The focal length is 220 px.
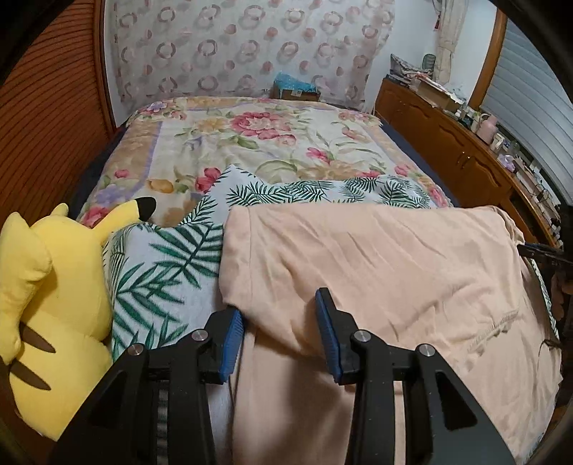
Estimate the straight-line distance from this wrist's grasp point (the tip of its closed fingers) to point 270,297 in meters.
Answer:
0.012

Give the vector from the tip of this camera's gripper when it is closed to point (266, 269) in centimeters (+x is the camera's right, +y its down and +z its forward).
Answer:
(-0.9, -1.8, 0.2)

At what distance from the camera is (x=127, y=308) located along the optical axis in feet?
0.353

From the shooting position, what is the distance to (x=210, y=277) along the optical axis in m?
0.130

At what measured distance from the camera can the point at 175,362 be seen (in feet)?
0.205

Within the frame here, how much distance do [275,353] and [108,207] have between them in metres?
0.489

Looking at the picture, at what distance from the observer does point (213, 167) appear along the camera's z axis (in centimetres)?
58.2

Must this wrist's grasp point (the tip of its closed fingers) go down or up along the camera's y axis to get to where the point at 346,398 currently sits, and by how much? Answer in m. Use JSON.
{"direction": "down", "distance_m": 0.049}

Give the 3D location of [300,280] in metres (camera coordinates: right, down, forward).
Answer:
(0.011, 0.023, 0.131)

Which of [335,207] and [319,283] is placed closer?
[319,283]

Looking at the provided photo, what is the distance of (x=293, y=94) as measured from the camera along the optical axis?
1395 mm

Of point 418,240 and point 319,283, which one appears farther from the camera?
point 418,240

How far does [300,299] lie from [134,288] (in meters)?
0.105

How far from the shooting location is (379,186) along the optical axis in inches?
22.94

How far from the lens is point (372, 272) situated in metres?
0.146

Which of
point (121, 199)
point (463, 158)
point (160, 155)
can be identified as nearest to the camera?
point (121, 199)

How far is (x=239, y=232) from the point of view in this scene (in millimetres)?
147

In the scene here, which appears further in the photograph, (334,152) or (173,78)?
(173,78)

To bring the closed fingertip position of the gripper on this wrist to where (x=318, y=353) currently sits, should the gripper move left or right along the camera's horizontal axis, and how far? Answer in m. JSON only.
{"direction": "right", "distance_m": 0.020}

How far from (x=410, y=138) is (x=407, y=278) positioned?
74.03 inches

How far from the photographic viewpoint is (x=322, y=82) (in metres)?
1.513

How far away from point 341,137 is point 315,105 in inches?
15.21

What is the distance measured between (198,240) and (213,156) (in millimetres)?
561

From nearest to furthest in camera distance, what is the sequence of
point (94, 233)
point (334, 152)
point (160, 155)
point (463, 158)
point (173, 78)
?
point (94, 233)
point (160, 155)
point (334, 152)
point (463, 158)
point (173, 78)

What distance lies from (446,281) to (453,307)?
2.4cm

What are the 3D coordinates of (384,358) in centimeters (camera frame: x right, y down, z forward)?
(3.6, 4.0, 6.4)

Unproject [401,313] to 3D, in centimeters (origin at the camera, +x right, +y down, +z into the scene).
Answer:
(8.1, 4.8, 12.8)
